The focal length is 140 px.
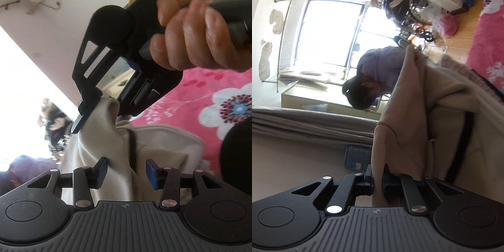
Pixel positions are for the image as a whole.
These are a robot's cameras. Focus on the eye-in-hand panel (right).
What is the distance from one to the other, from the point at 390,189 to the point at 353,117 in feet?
4.387

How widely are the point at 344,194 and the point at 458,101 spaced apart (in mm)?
167

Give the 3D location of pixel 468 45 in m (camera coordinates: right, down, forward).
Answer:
(0.756, -0.686, 0.895)

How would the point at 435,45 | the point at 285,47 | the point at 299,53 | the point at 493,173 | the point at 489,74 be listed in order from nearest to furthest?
the point at 493,173, the point at 489,74, the point at 435,45, the point at 285,47, the point at 299,53

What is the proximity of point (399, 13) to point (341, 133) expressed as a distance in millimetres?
1485

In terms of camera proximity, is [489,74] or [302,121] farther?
[302,121]

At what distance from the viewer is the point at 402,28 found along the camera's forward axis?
1.469m

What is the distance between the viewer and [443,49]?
1293 mm

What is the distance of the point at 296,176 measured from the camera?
1092 mm

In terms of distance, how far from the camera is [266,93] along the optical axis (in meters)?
1.992

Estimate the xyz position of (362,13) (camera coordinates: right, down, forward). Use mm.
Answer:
(-293, -2173, 2159)

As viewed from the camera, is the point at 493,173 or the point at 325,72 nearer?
the point at 493,173

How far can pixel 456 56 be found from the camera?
3.520ft

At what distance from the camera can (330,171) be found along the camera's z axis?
1277mm

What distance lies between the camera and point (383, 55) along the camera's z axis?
0.808m

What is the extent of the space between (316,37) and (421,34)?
2.036 m

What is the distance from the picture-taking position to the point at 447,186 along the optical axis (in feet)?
0.232

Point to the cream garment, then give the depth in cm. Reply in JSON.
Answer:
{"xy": [475, 139], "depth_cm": 14.3}
